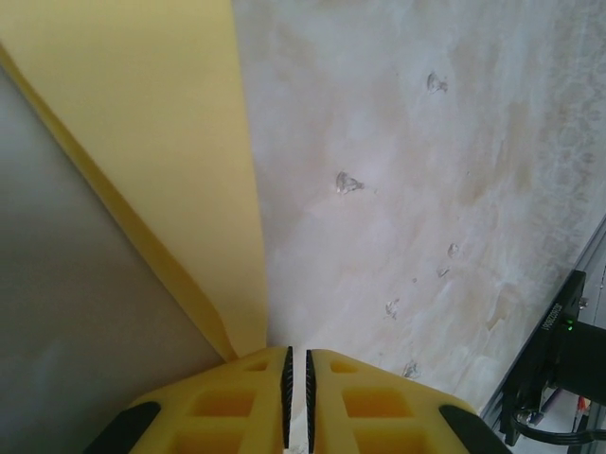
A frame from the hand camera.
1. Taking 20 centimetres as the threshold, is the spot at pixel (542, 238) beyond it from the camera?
yep
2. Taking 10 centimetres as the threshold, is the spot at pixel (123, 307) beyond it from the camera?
nope
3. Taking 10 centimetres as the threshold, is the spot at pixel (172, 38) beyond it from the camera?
nope
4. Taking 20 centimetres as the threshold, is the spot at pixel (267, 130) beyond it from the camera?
nope
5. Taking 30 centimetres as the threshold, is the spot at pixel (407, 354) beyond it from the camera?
nope
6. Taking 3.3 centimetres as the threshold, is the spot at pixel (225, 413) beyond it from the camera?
yep
